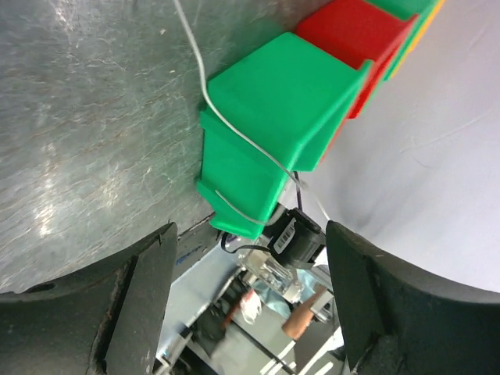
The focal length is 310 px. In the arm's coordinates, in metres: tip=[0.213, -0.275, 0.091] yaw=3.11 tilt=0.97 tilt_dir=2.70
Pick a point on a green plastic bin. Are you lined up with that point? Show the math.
Green plastic bin: at (289, 94)
Where the gripper would land, going straight down: (120, 135)
Error right in the picture ~ 0.094 m
Error up in the picture ~ -0.023 m (measured in the arm's xy plane; from this camera angle, the point appears above the landing spot)
Picture right, in the arm's axes = (cos(yaw), sin(yaw)) = (cos(3.11), sin(3.11)) = (-1.000, 0.032)
Picture up, in the arm's axes = (-sin(yaw), cos(yaw)) = (-0.032, -1.000)
Move = error right * picture right + error up * picture up = 0.094 * (-1.000, 0.032) + (-0.023) * (-0.032, -1.000) = (-0.093, 0.026) m
Goal = tip + move = (0.213, -0.275) + (-0.093, 0.026) = (0.120, -0.249) m
Distance to move = sqrt((-0.093)**2 + 0.026**2) = 0.097 m
Lined up (within 0.02 m)? 0.097 >= 0.02, so no
